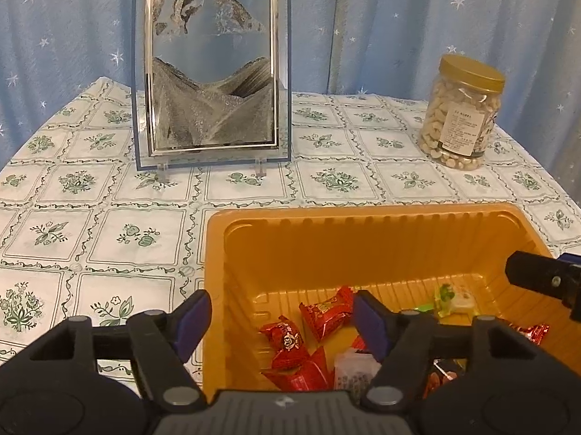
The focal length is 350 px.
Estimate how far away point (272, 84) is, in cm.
36.0
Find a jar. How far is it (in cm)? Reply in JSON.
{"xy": [467, 88], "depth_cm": 37.4}
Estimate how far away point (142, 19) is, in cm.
30.8
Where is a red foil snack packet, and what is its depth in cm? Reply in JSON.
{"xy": [286, 339], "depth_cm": 22.0}
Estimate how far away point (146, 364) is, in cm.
7.0
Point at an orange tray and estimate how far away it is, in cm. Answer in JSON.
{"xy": [270, 261], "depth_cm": 25.7}
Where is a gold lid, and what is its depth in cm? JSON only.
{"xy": [459, 68], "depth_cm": 36.8}
